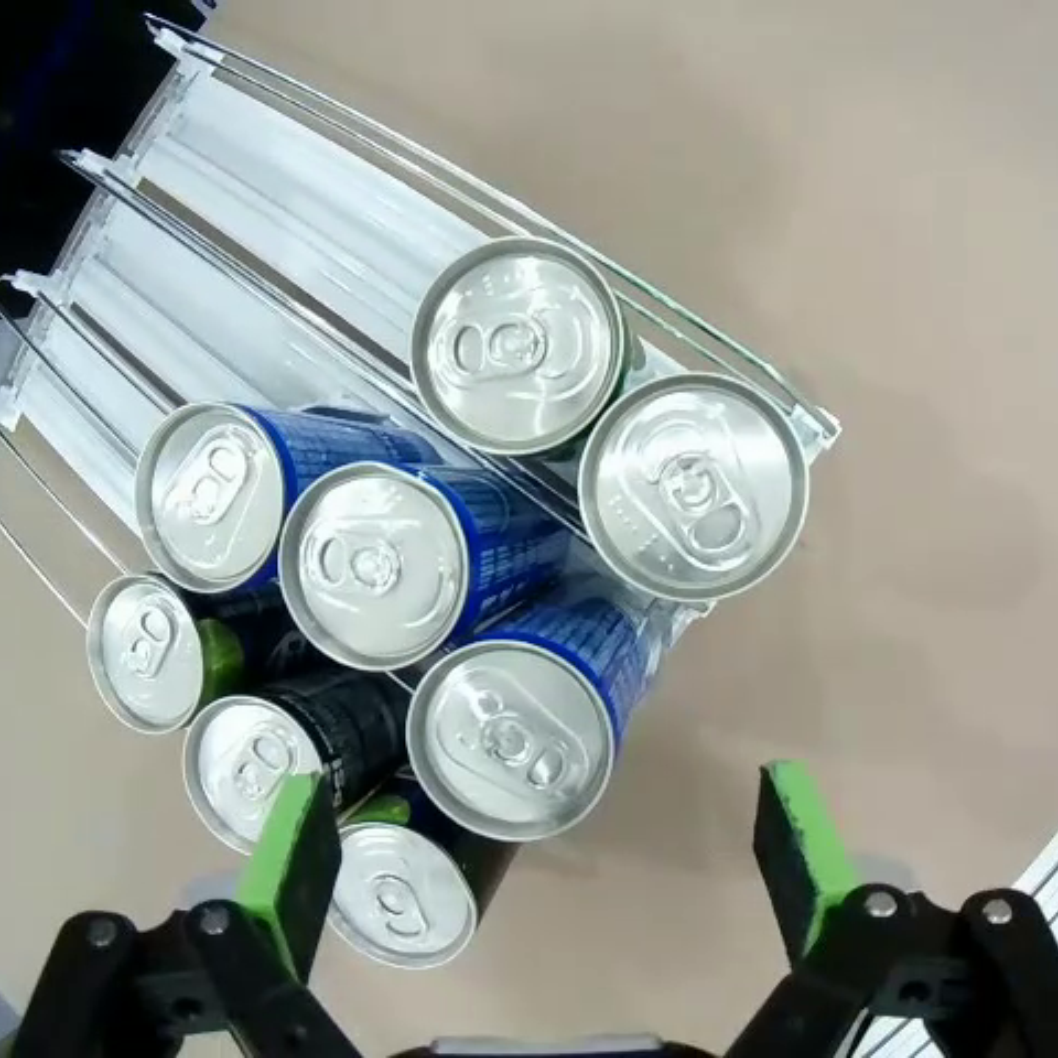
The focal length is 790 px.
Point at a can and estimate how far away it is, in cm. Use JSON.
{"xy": [400, 556], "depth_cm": 19.2}
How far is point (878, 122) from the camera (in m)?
0.286
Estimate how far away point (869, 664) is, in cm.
30.5
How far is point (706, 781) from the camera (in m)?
0.322
